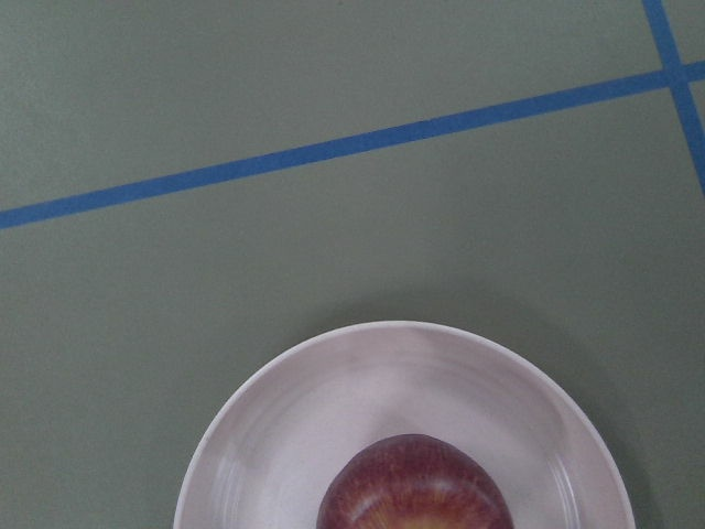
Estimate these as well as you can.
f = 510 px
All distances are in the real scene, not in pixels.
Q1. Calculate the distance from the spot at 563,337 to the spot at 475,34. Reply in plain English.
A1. Around 168 millimetres, point to point.

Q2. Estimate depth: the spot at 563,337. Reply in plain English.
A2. I'd say 255 millimetres.

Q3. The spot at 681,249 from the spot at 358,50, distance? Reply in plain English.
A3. Estimated: 198 millimetres.

